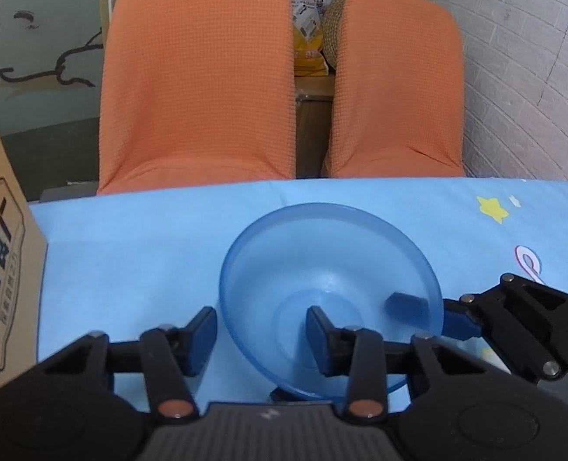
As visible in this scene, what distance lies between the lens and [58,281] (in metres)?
0.16

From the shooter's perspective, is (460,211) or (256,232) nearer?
(256,232)

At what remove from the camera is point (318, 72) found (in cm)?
95.1

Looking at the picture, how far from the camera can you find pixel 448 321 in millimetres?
140

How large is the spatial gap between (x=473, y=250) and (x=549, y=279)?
0.304 feet

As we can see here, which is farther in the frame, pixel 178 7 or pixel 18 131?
pixel 18 131

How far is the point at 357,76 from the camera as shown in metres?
0.61

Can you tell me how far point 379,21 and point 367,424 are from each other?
725 mm

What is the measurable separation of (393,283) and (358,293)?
0.02 meters

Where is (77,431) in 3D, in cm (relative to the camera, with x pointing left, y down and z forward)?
(4.0, 4.0, 4.5)

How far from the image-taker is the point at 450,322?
140 millimetres

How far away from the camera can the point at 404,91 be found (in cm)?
65.9

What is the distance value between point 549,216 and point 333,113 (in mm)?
479

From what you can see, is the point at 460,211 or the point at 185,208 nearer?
the point at 185,208

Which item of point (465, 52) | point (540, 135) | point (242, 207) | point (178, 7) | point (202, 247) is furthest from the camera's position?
point (465, 52)

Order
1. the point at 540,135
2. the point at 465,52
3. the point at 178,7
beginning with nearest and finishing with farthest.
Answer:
the point at 178,7
the point at 540,135
the point at 465,52

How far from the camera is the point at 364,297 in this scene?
0.532 ft

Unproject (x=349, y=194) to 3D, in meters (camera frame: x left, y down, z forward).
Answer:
(-0.050, -0.027, 0.243)

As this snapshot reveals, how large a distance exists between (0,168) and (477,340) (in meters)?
0.29

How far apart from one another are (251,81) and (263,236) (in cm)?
47.6

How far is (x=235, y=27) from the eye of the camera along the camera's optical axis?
19.19 inches

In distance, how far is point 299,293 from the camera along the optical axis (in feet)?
0.54

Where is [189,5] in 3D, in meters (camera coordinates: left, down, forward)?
(0.163, -0.398, 0.455)
